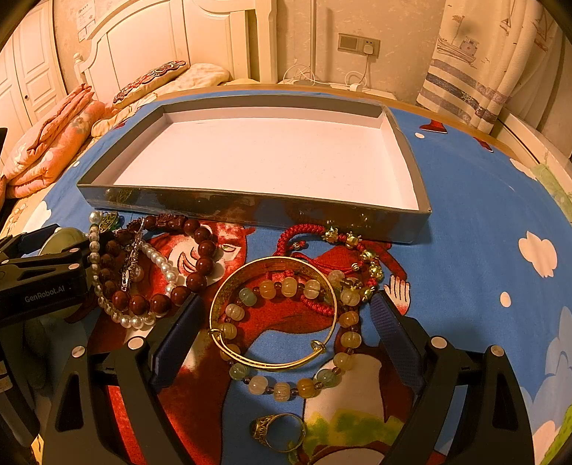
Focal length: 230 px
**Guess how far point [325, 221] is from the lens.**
0.134 m.

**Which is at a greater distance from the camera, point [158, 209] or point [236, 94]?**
Point [236, 94].

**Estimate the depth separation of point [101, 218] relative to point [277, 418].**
0.074 m.

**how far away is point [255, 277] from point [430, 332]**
0.106 m.

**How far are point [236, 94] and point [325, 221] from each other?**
0.282 m.

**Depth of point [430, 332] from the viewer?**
0.102 m.

